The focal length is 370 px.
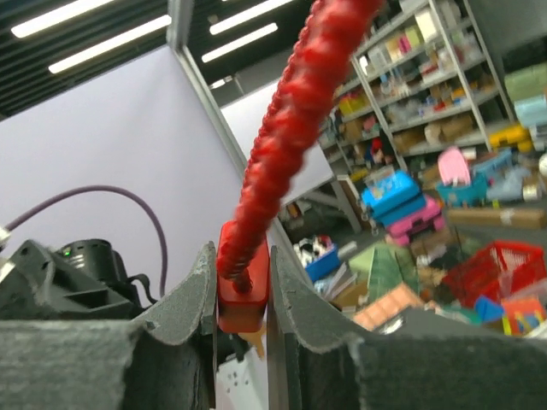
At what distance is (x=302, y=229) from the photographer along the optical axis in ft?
15.192

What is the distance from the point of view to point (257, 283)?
0.378 feet

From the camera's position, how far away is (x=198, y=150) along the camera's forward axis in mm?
850

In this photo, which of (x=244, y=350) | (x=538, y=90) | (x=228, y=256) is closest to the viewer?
(x=228, y=256)

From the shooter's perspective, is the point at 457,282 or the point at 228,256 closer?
the point at 228,256

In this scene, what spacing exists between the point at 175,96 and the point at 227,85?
4676 millimetres

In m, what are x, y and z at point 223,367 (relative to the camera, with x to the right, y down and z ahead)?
(-0.084, 0.270, 0.605)

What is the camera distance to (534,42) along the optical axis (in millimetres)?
3306

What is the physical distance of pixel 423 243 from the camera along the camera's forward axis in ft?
9.297

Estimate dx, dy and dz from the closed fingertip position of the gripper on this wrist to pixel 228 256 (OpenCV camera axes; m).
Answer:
(-0.001, -0.005, -0.052)

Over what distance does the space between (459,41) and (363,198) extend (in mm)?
2324

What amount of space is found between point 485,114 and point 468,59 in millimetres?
625

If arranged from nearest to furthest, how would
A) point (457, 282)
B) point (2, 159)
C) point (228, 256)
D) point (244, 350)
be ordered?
1. point (228, 256)
2. point (244, 350)
3. point (2, 159)
4. point (457, 282)

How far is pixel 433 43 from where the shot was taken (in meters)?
4.175

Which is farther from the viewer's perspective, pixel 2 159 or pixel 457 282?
pixel 457 282

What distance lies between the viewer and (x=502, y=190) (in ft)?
11.167

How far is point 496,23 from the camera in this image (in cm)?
384.2

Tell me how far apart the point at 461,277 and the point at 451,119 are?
2.875 metres

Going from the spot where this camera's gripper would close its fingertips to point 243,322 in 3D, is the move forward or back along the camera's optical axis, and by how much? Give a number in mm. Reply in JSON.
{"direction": "back", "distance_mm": 30}

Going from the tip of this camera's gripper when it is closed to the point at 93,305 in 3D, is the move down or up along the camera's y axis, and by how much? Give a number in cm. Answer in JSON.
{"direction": "down", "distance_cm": 5.0}

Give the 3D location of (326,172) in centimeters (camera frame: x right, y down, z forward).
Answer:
(58.9, -36.4, 426.4)

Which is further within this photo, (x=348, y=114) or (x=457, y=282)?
(x=348, y=114)

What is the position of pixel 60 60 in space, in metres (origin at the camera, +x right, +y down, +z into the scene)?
(-1.735, -1.179, 2.886)

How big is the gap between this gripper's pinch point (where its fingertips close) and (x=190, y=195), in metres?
0.721

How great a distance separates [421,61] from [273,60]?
2.049m

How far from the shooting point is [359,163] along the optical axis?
6.105 meters

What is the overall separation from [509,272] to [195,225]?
1.889m
